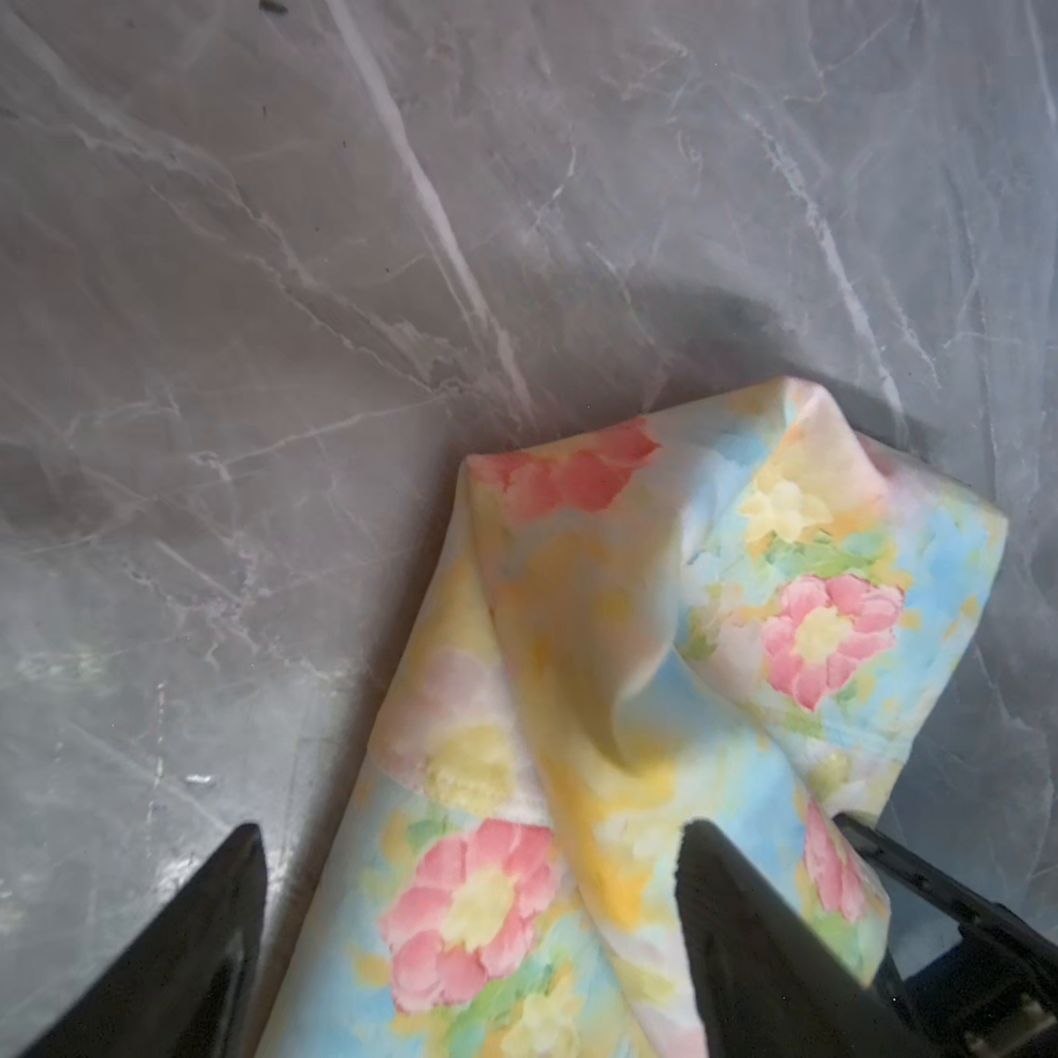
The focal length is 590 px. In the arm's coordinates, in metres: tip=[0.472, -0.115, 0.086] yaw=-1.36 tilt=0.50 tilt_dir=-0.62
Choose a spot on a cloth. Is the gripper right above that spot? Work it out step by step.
Cloth: pixel (659, 642)
Going straight down, the gripper lands at: (384, 707)
Offset right in the image: about 0.048 m
Offset up in the image: about 0.023 m
Image right, in the arm's axes = (cos(yaw), sin(yaw)) = (cos(-1.36), sin(-1.36)) = (0.209, -0.978)
Image up, in the arm's axes = (-sin(yaw), cos(yaw)) = (0.978, 0.209)
Move = offset right * image right + offset up * image up = 0.048 * (0.209, -0.978) + 0.023 * (0.978, 0.209) = (0.033, -0.042) m
Goal = tip + move = (0.472, -0.115) + (0.033, -0.042) = (0.505, -0.157) m
Length of the move = sqrt(0.033^2 + (-0.042)^2) = 0.053 m
Lined up (within 0.02 m)? 0.053 >= 0.02, so no
